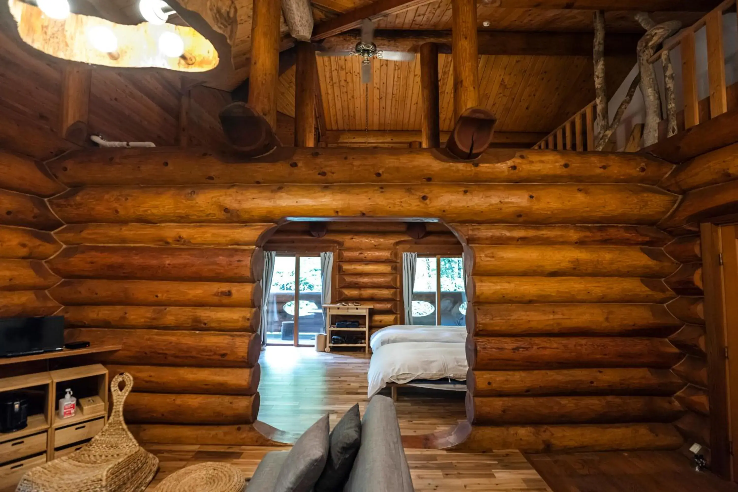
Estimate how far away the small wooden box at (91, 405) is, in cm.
305.9
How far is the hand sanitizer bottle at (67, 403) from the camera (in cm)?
293.6
